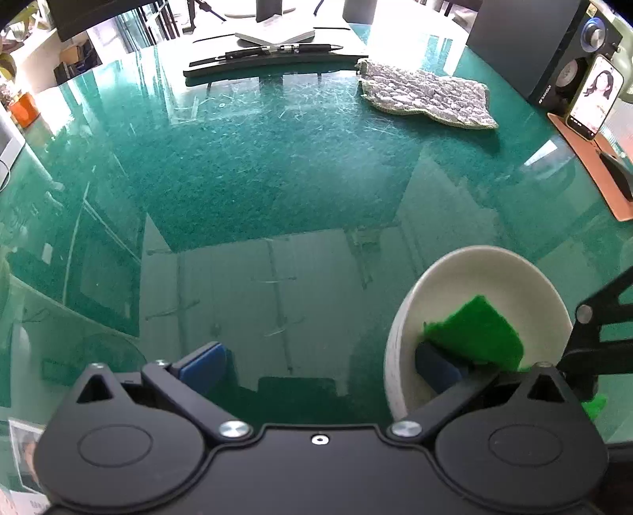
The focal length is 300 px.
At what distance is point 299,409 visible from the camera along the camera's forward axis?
0.144 meters

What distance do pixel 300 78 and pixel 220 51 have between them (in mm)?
119

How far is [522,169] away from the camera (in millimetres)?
250

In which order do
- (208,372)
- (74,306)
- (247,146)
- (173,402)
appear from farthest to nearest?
(247,146) > (74,306) > (208,372) > (173,402)

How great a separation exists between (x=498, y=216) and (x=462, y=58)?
361mm

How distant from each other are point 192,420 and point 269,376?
0.292ft

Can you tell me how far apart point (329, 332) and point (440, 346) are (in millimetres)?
69

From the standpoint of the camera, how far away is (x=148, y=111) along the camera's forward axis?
0.234 m

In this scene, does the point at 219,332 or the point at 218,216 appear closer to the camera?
the point at 219,332

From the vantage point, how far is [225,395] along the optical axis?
142mm

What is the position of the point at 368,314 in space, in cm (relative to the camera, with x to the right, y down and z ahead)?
(2.8, 2.4, 17.0)

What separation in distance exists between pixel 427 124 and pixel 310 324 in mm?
231

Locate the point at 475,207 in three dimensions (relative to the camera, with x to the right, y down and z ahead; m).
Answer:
(0.128, -0.055, 0.217)

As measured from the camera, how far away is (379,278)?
0.181 meters

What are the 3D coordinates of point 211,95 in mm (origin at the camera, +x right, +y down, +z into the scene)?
(-113, -182, 247)

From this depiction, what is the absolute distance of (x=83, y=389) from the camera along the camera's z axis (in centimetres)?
6.2

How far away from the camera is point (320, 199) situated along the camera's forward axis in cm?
20.1

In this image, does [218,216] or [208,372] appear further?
[218,216]

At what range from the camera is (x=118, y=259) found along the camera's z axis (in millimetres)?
168

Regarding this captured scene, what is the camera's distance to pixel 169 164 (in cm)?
20.5

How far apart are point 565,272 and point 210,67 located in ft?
1.393

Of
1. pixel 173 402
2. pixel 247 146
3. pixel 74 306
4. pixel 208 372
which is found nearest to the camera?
pixel 173 402
